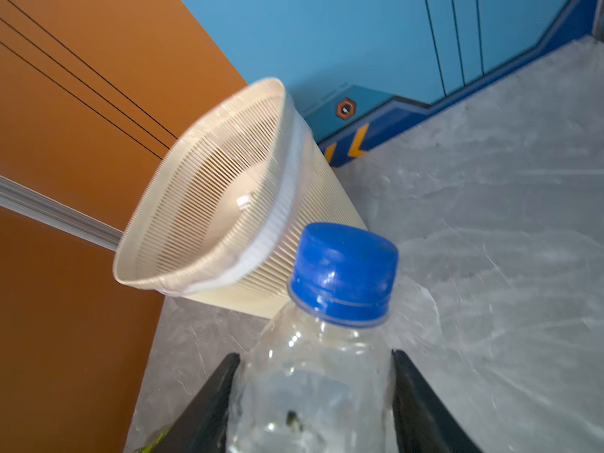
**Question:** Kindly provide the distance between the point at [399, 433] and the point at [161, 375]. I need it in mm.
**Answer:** 734 millimeters

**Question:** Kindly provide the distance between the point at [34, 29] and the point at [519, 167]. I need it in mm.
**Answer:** 781 millimeters

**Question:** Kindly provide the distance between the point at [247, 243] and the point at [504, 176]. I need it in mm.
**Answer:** 415 millimeters

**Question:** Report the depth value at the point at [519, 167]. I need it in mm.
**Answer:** 378 millimeters

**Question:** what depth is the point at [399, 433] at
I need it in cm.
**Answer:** 8.2 centimeters

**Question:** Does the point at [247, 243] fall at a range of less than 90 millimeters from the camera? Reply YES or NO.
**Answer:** NO

